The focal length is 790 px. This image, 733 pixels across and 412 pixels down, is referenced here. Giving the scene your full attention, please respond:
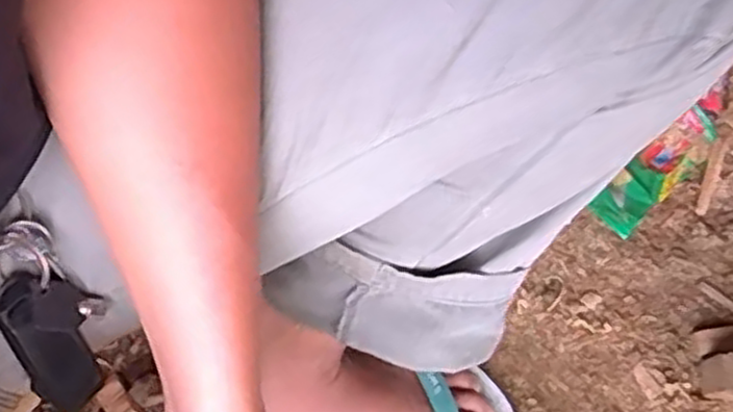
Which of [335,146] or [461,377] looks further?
[461,377]

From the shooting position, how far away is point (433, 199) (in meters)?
0.387

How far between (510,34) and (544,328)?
0.374 metres

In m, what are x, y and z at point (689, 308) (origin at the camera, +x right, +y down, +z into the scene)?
(0.253, 0.081, 0.622)

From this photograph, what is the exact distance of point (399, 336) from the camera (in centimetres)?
45.2

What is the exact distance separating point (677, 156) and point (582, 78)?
42.3 centimetres

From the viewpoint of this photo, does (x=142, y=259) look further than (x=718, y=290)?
No

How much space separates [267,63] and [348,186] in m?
0.062

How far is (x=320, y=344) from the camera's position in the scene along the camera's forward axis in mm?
497

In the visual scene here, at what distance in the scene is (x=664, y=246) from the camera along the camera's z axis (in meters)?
0.655

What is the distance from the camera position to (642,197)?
63.9cm

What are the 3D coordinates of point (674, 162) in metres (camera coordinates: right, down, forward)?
(0.261, -0.036, 0.680)

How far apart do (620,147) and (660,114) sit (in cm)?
2.1

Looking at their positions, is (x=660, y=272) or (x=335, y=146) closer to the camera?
(x=335, y=146)

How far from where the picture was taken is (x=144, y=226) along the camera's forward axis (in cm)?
30.7

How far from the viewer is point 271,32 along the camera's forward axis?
0.316m

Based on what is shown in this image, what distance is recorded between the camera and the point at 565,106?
1.031ft

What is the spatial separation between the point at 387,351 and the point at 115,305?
6.41 inches

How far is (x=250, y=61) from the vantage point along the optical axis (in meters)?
0.312

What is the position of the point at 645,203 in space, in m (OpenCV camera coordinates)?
(0.221, -0.001, 0.633)

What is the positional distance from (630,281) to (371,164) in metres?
0.374
